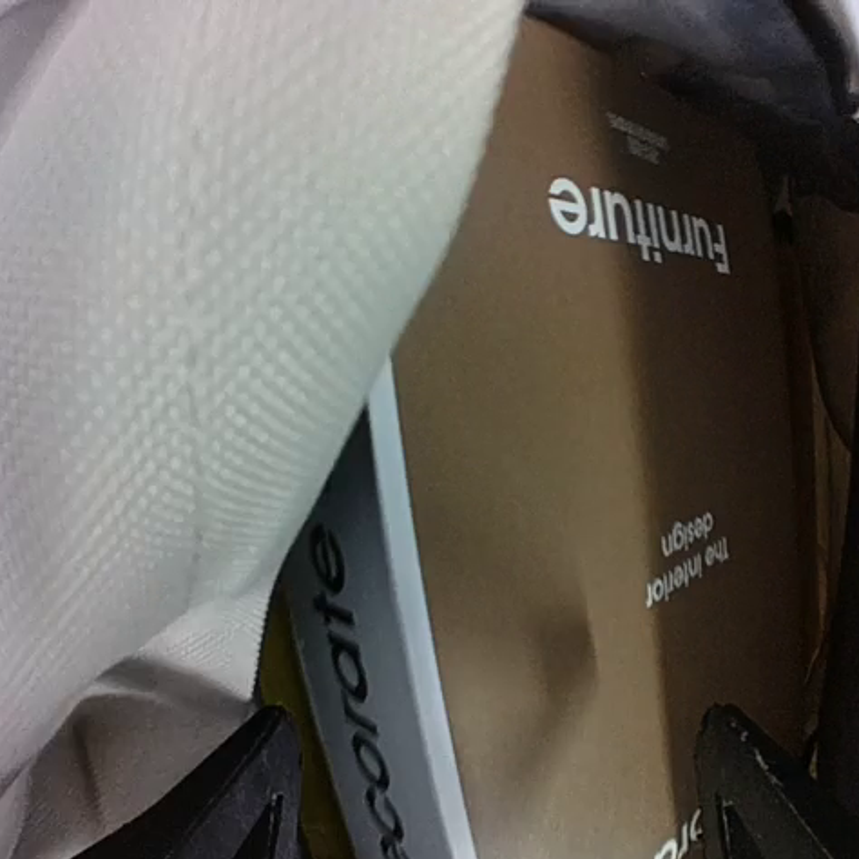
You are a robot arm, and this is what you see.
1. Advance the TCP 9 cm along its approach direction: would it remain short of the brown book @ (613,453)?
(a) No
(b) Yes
(a)
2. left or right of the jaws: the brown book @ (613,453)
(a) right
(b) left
(a)
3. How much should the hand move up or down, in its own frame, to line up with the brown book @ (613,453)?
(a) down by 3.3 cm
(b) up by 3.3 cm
(b)
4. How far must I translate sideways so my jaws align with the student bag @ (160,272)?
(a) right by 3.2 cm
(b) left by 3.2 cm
(b)
